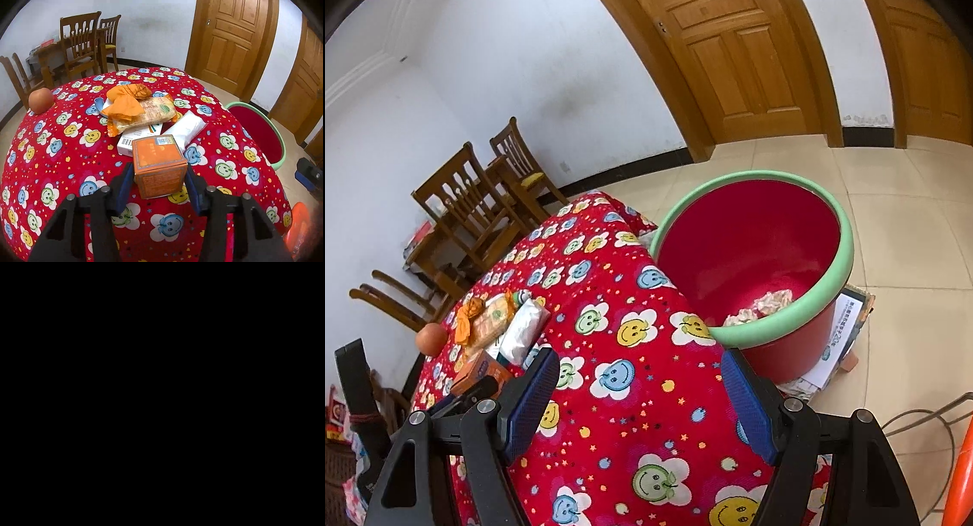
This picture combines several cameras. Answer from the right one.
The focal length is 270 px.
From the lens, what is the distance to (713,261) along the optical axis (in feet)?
1.360

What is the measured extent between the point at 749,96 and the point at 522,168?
5.521ft

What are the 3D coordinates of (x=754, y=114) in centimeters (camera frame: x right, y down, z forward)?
(68.0, -96.2, 141.5)

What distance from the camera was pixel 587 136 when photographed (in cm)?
180.8

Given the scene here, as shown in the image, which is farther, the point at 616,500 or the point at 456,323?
the point at 456,323

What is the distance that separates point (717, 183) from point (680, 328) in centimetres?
23.9

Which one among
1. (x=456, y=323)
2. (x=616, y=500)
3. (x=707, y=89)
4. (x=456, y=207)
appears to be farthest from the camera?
(x=707, y=89)

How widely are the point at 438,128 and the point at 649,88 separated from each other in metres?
2.195

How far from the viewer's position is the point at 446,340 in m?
0.415

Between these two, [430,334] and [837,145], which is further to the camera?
[837,145]

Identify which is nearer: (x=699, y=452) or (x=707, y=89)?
(x=699, y=452)

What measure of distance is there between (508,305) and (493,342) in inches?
2.08

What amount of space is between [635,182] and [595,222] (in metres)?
1.600

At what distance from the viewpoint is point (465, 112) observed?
6.107 feet

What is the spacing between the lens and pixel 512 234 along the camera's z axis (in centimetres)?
132.8

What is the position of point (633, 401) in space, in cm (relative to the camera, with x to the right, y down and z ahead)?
(-1.0, 9.4, 16.4)

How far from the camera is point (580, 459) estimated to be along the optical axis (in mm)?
146

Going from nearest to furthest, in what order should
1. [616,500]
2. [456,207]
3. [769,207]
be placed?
1. [616,500]
2. [769,207]
3. [456,207]

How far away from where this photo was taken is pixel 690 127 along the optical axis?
4.886 feet

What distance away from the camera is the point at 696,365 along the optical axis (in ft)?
0.527

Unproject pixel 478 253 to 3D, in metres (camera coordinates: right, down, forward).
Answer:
(-0.900, -0.065, 1.207)

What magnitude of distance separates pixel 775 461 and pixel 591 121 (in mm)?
2015

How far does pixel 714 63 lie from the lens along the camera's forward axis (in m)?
1.260
